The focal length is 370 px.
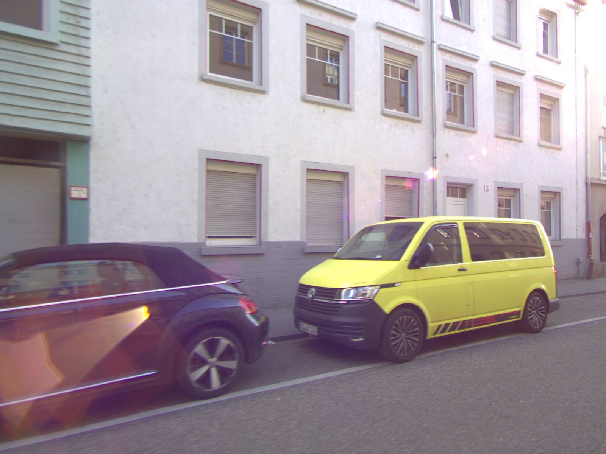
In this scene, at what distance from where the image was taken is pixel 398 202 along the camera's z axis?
31.5ft

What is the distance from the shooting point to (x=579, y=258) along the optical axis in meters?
13.2

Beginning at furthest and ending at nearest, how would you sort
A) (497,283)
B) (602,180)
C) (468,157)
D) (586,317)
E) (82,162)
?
(602,180) > (468,157) > (586,317) > (82,162) > (497,283)

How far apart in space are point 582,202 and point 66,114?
15.7 m

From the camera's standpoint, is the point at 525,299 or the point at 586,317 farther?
the point at 586,317

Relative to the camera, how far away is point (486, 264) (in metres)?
5.61

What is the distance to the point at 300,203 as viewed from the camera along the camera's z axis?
8.07 meters

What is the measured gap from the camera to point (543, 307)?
6.23m

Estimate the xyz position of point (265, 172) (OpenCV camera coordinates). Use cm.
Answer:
(-76, -108, 768)

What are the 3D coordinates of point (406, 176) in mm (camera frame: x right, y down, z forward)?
(2681, -1249, 9590)

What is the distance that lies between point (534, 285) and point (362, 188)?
404 cm

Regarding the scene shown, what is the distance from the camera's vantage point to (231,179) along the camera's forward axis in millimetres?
7548

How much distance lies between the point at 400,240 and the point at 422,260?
380 mm

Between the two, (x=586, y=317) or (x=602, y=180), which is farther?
(x=602, y=180)

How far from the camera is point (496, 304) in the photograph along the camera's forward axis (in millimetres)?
5657

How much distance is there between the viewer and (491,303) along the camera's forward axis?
560 cm

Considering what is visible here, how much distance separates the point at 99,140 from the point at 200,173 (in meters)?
1.71

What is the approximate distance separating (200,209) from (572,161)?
13.2m

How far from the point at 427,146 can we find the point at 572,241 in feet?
24.7

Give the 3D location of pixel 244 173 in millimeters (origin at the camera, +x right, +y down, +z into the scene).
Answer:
(-1196, -1049, 7658)

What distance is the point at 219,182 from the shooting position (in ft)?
24.3

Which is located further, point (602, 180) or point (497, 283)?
point (602, 180)

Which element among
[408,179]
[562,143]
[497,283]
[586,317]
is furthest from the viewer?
[562,143]
